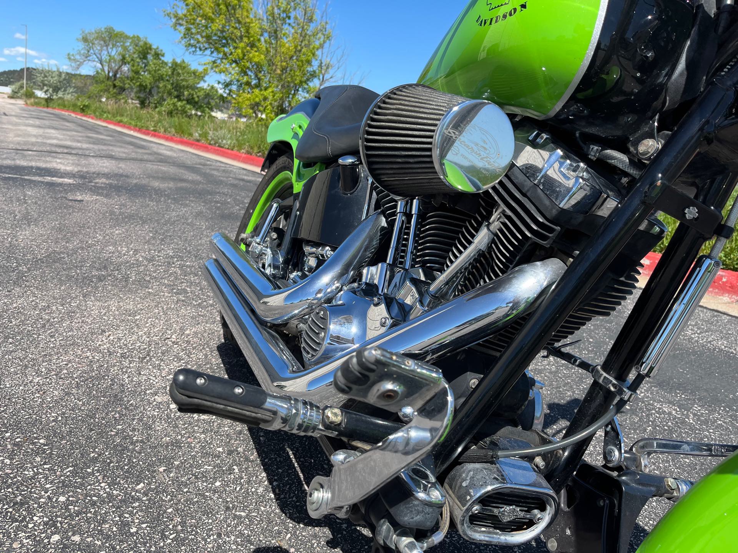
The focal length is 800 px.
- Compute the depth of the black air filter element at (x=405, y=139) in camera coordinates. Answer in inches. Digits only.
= 35.7
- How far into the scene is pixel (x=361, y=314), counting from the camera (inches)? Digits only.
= 39.2
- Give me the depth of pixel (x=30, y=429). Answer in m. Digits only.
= 1.179
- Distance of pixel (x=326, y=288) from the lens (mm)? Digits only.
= 1102
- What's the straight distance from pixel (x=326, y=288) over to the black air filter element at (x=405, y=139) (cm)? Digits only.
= 27.9
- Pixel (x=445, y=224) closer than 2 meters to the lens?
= Yes.
